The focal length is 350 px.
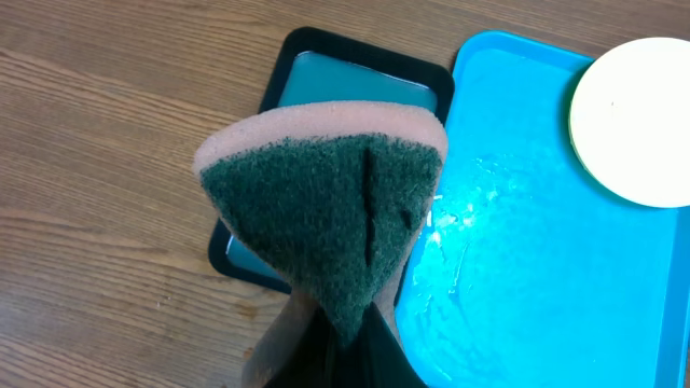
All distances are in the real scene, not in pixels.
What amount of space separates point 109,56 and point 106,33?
30 mm

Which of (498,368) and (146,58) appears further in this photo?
(146,58)

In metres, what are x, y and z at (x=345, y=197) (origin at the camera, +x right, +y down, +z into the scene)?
(0.000, 0.001, 0.076)

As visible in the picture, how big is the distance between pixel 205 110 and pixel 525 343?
42.6cm

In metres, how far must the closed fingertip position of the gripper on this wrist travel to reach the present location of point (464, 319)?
0.309

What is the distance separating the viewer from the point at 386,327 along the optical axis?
0.252 ft

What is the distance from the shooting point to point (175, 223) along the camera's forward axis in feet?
1.212

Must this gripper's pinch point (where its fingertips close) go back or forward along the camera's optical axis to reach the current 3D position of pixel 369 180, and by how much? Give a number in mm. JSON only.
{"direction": "back", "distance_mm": 20}

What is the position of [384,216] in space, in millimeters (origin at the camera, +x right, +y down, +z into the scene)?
(8, 5, 79)

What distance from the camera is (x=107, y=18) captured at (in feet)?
1.341

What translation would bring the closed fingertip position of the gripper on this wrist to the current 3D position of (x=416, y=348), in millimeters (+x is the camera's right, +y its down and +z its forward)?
(72, 123, 260)

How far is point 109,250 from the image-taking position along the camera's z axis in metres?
0.362

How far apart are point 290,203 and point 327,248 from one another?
1.3 cm

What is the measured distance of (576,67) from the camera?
413mm

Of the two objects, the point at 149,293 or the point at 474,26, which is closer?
the point at 149,293

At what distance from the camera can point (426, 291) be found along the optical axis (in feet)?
1.198

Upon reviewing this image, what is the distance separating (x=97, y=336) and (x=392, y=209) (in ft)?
1.306

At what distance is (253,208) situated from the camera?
0.256 feet

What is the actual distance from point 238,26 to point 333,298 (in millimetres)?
421

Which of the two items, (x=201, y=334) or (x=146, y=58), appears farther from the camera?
(x=146, y=58)

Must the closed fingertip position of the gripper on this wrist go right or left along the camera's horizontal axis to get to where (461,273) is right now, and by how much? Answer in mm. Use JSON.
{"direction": "right", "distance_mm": 123}

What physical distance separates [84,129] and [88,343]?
226 millimetres

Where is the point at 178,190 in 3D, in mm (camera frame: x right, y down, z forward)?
(-181, -5, 376)

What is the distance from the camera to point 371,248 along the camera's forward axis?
7.9 cm

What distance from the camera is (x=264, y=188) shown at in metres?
0.076
